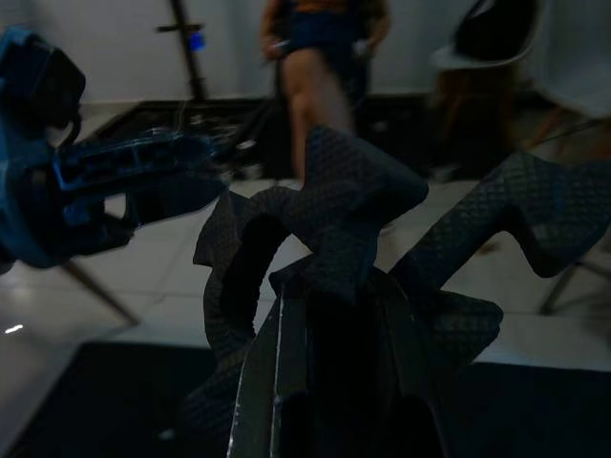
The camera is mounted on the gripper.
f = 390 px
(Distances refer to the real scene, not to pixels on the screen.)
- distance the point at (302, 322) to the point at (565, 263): 6 centimeters
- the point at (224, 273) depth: 11 centimeters
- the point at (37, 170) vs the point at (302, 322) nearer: the point at (302, 322)
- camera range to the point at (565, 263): 9 centimeters
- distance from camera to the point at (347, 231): 9 centimeters
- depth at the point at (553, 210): 9 centimeters
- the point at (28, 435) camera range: 93 centimeters
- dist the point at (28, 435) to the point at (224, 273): 116 centimeters
